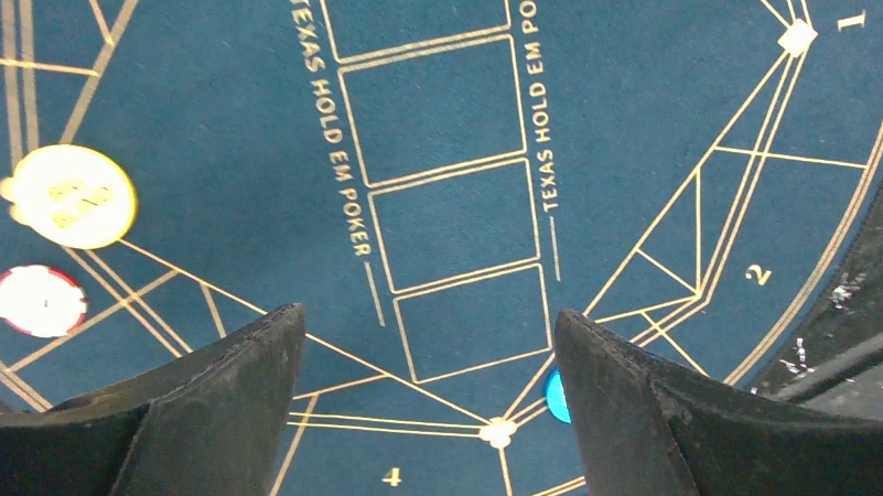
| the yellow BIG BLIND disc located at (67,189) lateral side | left |
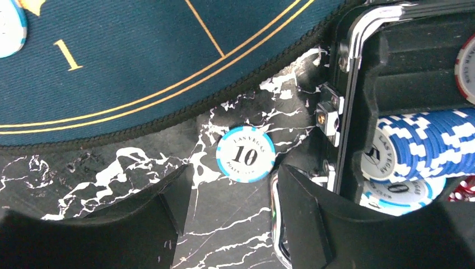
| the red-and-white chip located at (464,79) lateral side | right |
